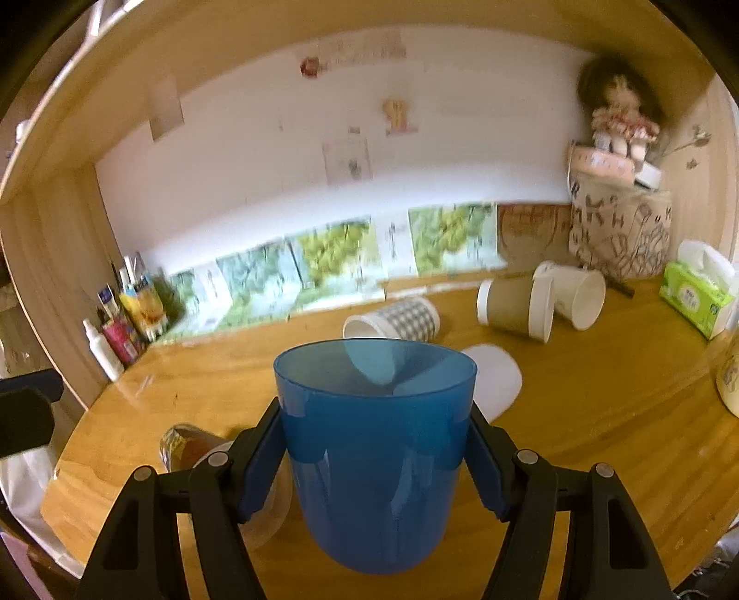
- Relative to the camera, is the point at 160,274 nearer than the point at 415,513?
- No.
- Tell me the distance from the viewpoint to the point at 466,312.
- 14.2 in.
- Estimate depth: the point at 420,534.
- 3.2 in.
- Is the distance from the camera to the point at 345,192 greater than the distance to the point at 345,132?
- Yes.
